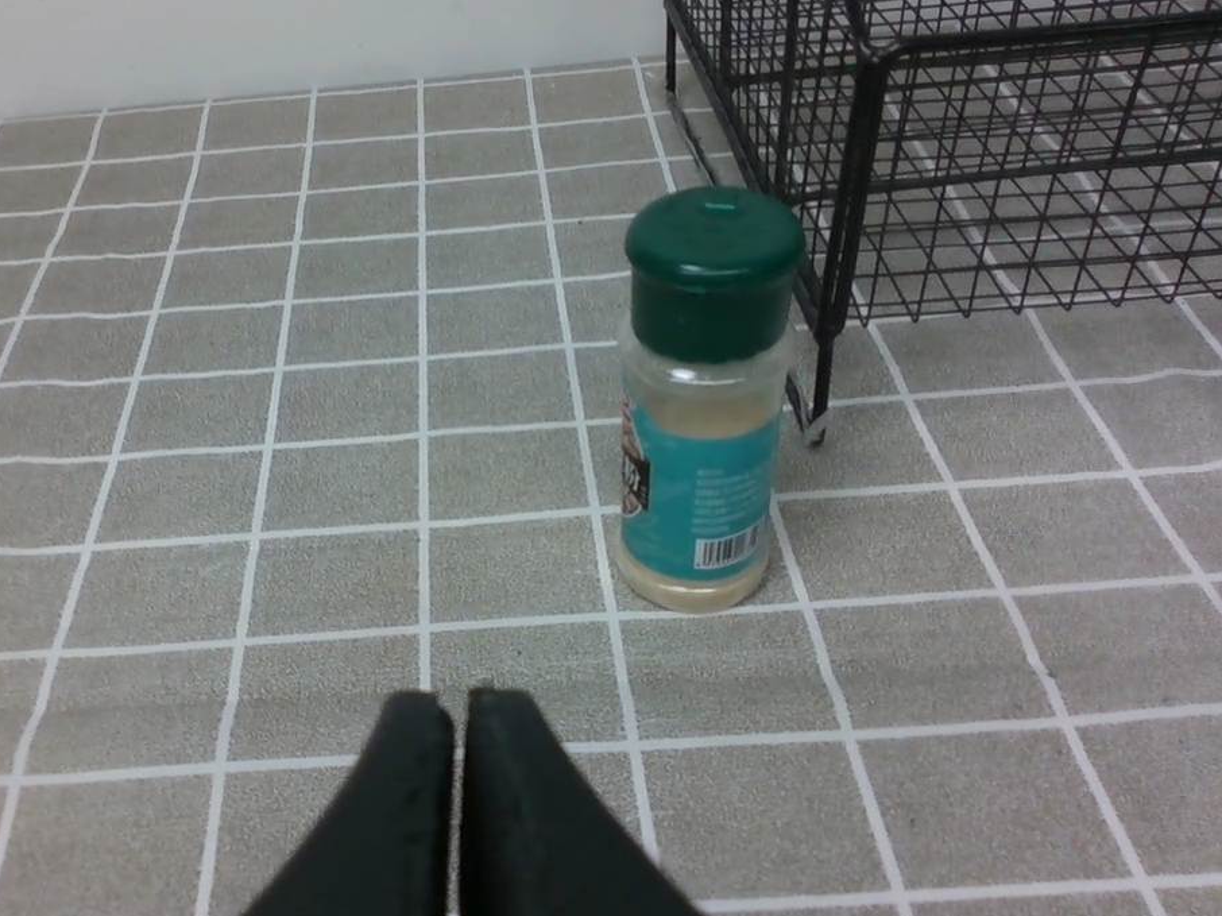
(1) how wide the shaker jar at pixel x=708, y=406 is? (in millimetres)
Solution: 35 mm
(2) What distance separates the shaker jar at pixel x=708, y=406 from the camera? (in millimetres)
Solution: 269 mm
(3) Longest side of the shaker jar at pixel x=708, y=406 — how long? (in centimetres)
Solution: 10.6 cm
